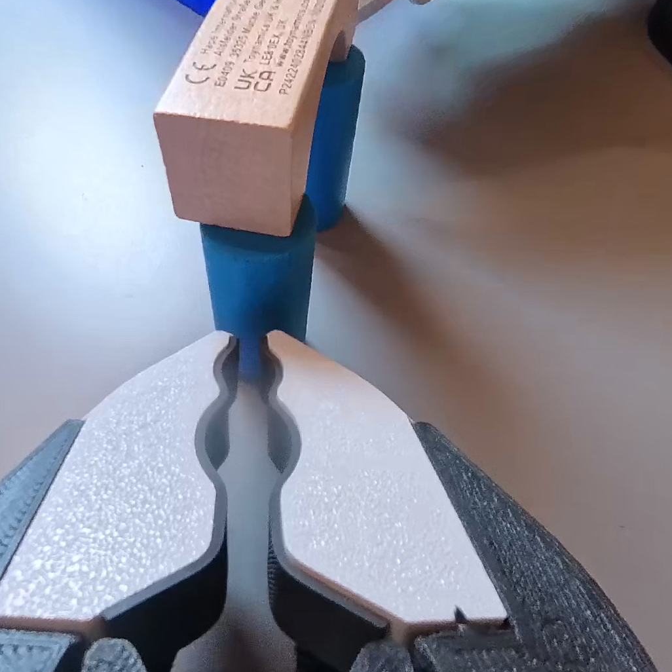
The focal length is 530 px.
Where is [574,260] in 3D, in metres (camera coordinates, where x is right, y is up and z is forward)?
(0.085, 0.026, 0.219)

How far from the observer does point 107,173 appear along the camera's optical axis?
0.732 feet

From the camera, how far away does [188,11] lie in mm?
296

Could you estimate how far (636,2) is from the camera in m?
0.32

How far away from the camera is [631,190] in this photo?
0.24m

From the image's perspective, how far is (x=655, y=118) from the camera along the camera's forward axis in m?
0.27

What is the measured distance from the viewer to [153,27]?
286 millimetres

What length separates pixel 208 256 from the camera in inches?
5.17

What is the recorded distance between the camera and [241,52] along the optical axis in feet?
0.38

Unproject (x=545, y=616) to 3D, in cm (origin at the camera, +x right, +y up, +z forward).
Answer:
(2.4, -3.5, 6.7)

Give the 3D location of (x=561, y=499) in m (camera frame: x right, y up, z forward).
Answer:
(0.063, -0.050, 0.166)

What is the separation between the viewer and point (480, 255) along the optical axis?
21.6 centimetres
